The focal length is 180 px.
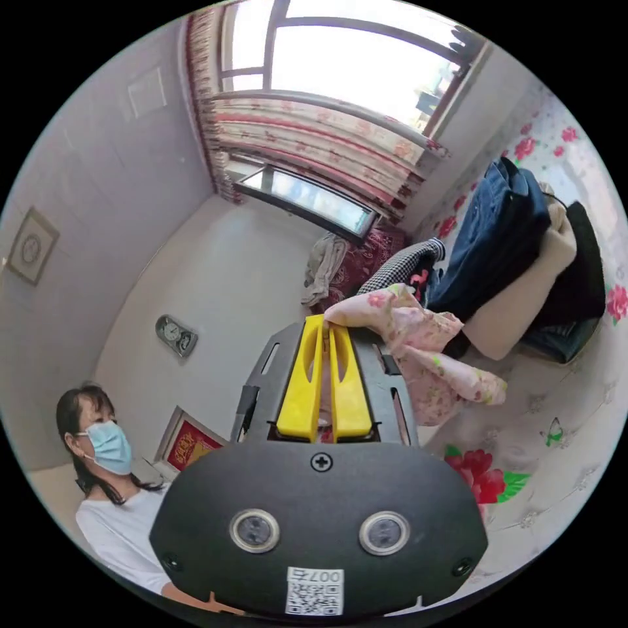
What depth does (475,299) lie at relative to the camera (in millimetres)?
391

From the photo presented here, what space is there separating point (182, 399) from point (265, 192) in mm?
2359

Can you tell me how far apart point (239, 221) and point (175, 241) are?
0.899 meters

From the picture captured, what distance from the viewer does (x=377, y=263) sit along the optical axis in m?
1.590

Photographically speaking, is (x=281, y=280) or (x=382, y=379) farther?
(x=281, y=280)

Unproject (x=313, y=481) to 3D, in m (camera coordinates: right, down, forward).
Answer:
(-0.001, 0.045, 0.039)

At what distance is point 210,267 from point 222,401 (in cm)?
149.6

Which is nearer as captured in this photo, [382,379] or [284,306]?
[382,379]

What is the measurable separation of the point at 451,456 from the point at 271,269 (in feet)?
7.076

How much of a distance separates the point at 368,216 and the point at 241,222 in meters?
1.606

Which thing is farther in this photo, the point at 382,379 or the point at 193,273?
the point at 193,273

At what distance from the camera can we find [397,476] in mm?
38

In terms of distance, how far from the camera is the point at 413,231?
5.377 feet

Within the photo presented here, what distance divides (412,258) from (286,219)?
2011mm

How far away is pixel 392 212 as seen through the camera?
1592 millimetres

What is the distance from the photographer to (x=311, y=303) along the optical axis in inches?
74.69

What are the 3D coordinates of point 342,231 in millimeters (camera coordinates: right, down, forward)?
(271, -893, 1726)

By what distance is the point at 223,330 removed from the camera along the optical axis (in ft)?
5.940

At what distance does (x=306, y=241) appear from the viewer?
2.186m

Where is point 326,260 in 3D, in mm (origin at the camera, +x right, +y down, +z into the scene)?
(102, -580, 1755)

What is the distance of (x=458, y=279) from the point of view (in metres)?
0.408
